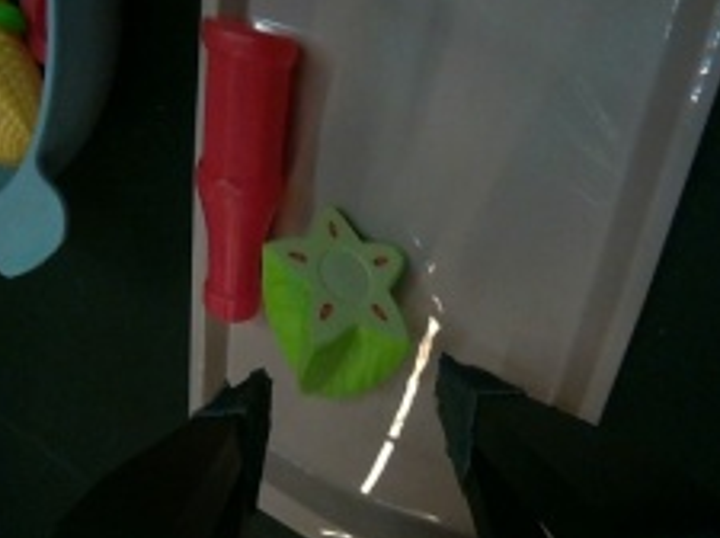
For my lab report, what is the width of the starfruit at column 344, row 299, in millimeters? 42 millimeters
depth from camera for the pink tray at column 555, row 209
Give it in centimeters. 15.3 centimeters
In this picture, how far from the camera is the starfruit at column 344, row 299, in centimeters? 15.8 centimeters
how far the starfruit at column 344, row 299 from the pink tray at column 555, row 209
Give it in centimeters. 6.8 centimeters
